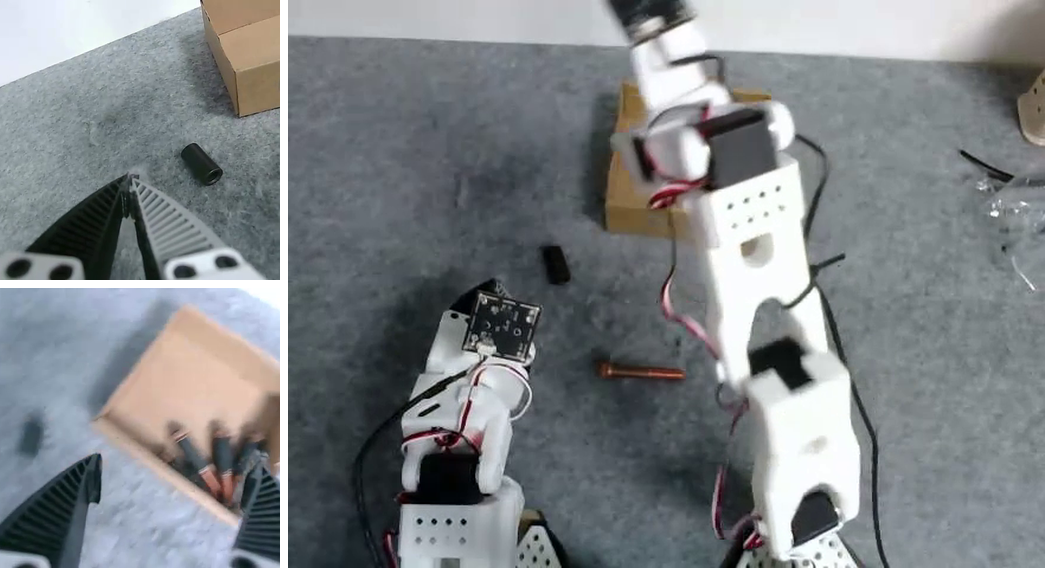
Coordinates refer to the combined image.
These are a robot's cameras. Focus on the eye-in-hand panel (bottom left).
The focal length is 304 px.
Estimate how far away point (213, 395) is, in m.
0.322
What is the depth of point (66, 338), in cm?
32.8
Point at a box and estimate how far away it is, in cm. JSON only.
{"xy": [200, 379], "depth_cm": 32.6}
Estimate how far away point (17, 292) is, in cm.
33.7
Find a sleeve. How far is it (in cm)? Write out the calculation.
Position in the image: (30, 435)
Edges: (26, 455), (39, 412)
Apparent size = √((39 − 26)² + (455 − 412)²) = 45 px
Actual size ≈ 4.3 cm
Distance from the camera = focal length × actual size / apparent size = 304 × 4.3 / 45 = 29.0 cm
